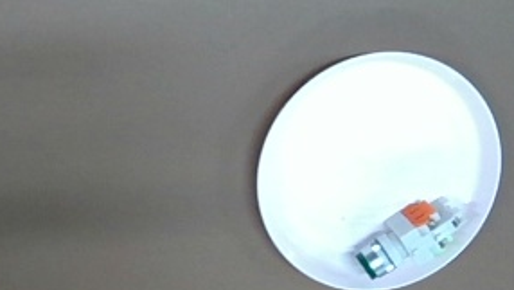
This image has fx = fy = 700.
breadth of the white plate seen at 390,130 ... 18.6 centimeters
